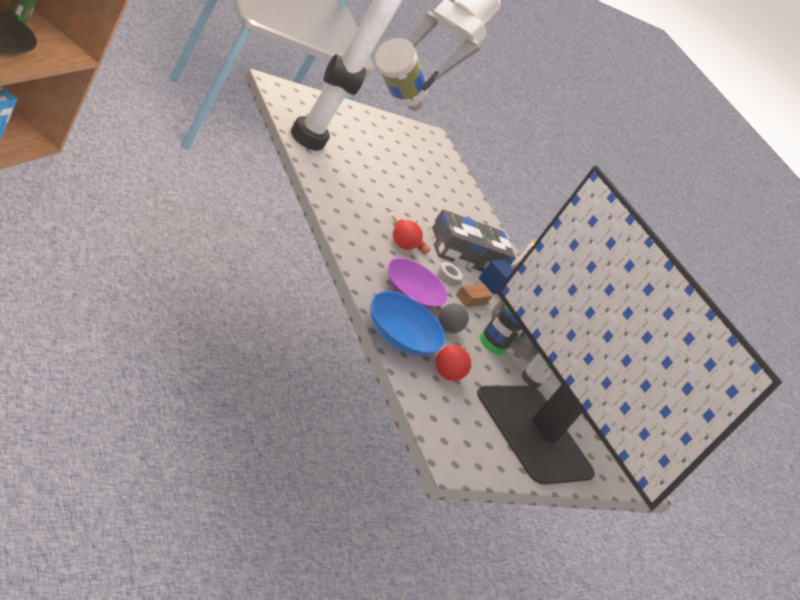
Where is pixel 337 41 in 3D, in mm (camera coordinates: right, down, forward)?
(-185, -766, 3272)

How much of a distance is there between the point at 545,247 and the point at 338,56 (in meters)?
0.62

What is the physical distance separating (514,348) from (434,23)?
0.64 m

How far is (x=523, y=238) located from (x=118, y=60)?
1.56 m

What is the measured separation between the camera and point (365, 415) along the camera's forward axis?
9.168 ft

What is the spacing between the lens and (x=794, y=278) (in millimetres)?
5372

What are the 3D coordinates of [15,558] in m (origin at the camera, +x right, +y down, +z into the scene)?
(-0.683, 0.459, 1.960)

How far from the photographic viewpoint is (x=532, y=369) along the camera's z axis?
2082 millimetres

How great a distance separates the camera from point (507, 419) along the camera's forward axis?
1.95 meters

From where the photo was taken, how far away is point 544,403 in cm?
205.5

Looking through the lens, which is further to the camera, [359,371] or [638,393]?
[359,371]

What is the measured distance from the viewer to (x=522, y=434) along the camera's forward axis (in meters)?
1.94

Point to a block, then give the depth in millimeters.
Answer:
[495, 275], 2277 millimeters

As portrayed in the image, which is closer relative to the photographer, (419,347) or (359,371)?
(419,347)

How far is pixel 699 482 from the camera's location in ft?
11.25

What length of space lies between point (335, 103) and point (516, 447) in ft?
2.75

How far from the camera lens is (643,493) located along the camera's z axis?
1.80 m

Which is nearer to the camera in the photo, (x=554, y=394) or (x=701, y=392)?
(x=701, y=392)
